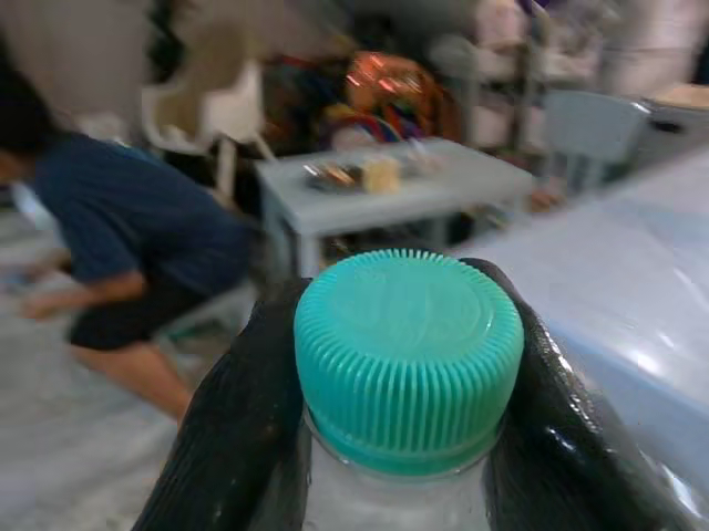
To reach the teal ribbed cap near (410,340), the child would have to move horizontally in the image, toward the right.
The child is the target; the vertical direction the teal ribbed cap near (410,340) needs to travel in the image is up.
In terms of distance from the viewer, the teal ribbed cap near (410,340) is, compared with the child, closer.
